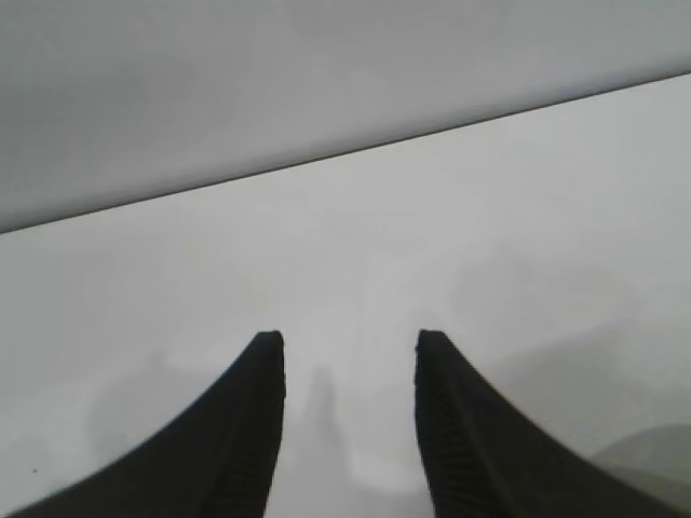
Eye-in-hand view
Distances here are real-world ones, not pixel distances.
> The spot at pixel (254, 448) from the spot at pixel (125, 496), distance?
2.8 cm.
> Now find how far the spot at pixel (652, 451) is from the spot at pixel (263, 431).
28.8 cm.
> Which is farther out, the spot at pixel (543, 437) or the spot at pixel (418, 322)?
The spot at pixel (418, 322).
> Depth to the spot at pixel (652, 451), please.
30.8 cm.
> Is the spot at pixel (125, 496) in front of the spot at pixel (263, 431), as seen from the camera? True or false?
True.
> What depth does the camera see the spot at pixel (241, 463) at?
7.9 cm.
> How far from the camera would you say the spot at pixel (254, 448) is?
8.9 cm.
